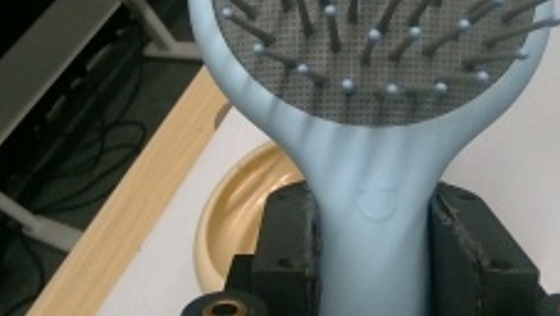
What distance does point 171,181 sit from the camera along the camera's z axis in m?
0.466

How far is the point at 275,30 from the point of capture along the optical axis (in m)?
0.091

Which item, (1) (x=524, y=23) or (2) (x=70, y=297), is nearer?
(1) (x=524, y=23)

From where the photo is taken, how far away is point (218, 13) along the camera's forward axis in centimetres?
9.4

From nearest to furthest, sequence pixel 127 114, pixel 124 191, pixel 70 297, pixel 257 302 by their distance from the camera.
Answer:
pixel 257 302
pixel 70 297
pixel 124 191
pixel 127 114

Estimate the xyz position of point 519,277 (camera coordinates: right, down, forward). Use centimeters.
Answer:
(3.3, 1.6, 7.0)

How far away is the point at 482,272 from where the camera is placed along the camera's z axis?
7.1 cm

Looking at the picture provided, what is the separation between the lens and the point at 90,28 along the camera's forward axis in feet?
5.832

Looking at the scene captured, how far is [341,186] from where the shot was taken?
0.299ft

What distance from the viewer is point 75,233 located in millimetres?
1550

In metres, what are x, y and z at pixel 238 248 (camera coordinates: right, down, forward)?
(-0.019, 0.043, 0.254)

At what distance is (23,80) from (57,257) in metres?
0.524

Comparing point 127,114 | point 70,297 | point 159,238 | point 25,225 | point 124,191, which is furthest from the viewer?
point 127,114

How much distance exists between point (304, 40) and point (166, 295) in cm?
30.1

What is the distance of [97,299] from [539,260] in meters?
0.319

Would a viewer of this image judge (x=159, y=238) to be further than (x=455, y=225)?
Yes

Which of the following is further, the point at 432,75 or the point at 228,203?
the point at 228,203

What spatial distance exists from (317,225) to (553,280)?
210 mm

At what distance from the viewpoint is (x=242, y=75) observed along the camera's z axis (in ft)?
0.304

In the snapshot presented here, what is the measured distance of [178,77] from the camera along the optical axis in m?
1.878

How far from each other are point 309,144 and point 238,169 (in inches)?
6.66

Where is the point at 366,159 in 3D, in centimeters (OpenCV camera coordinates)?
(1.5, 0.0, 9.0)
